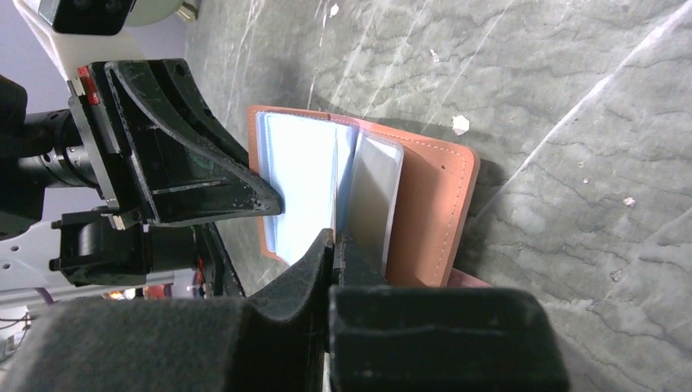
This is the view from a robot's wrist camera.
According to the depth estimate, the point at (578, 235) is 9.3 cm from the camera.
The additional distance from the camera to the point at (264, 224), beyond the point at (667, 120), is 15.9 cm.
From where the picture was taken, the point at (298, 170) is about 19.6 cm away.
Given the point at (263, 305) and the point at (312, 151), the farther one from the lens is the point at (312, 151).
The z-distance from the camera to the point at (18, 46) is 51.5 cm.
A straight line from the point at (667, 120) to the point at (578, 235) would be 3.3 cm long.
